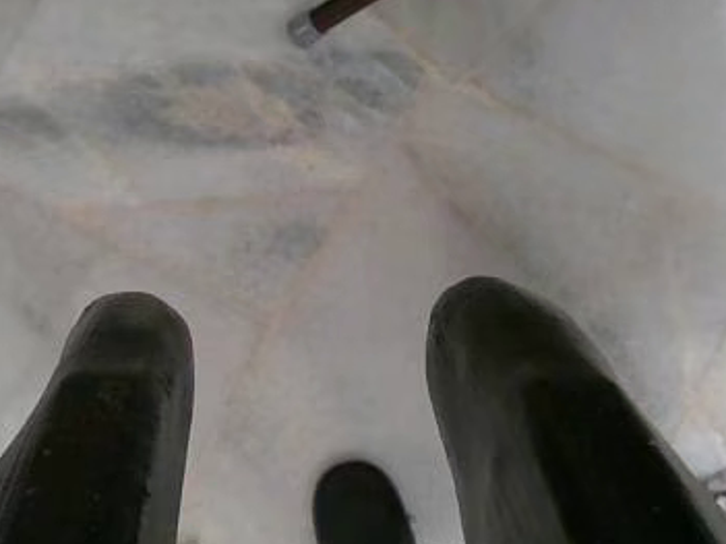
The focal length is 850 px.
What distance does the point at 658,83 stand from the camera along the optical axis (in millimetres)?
724

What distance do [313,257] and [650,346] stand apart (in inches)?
10.49

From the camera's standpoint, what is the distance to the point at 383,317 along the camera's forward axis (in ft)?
2.248

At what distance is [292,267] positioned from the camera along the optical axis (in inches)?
27.09

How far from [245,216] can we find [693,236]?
1.146 feet

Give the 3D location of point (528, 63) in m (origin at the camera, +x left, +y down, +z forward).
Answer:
(-0.131, -0.167, 0.722)

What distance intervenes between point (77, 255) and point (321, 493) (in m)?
0.272

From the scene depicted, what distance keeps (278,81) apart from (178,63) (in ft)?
0.279

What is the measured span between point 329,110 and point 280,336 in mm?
188

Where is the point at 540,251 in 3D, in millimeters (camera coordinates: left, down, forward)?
(-136, -15, 698)

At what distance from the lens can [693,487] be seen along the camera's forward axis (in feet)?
0.235

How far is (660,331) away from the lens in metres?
0.693

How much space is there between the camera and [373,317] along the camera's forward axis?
685 mm

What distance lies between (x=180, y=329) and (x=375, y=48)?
2.146ft

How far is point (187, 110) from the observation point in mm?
707

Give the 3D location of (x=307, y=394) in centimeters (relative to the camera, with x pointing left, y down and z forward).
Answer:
(4.5, 9.6, 67.4)

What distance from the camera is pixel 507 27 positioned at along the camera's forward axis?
726 millimetres

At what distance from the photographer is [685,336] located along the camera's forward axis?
2.276 feet
